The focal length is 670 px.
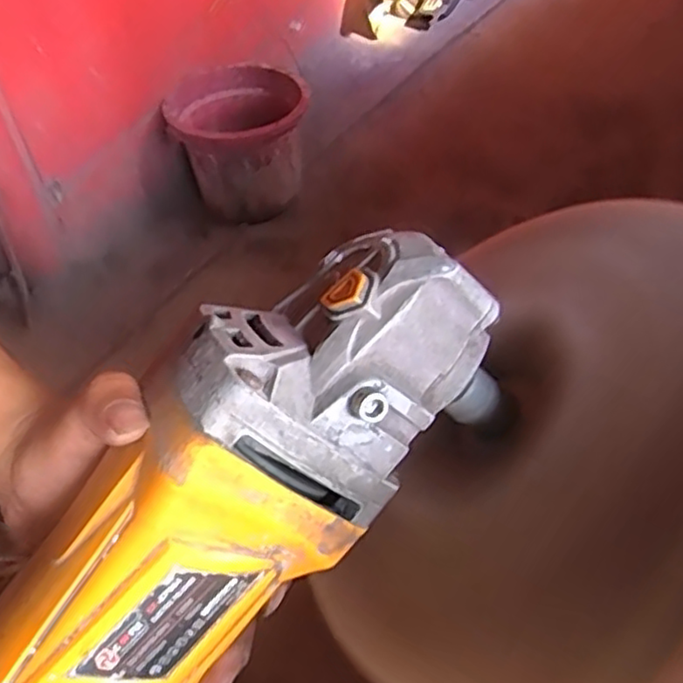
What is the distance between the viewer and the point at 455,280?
22.9 cm

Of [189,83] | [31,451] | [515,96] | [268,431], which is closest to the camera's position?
[268,431]

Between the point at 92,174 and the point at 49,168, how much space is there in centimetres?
10.3

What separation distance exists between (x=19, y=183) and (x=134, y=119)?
0.28m

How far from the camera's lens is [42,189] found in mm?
1088

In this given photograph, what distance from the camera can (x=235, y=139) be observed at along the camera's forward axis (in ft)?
3.92

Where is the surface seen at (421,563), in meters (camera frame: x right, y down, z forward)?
(0.032, 0.089, 0.268)

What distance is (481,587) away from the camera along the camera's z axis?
245 mm

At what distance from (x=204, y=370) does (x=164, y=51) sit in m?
1.19

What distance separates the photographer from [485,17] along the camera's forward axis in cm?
193.5

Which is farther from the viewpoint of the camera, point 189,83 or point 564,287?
point 189,83

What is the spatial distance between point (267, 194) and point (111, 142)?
296 millimetres

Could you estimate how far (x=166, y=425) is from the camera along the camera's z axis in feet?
0.71

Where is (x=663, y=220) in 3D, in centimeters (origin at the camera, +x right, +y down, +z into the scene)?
(13.9, -5.2, 29.0)

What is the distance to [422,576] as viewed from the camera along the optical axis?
266 mm

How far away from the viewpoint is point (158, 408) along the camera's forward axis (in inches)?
8.86

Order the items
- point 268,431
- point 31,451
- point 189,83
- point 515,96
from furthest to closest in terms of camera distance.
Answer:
point 515,96
point 189,83
point 31,451
point 268,431

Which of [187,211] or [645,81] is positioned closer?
[187,211]

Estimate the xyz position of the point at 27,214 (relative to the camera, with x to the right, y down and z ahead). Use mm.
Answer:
(-500, -202, 1068)

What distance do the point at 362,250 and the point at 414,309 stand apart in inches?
1.70

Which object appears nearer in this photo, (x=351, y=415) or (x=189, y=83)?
(x=351, y=415)

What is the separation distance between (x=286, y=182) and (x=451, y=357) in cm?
111.7

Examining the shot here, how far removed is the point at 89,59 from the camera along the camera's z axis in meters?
1.09
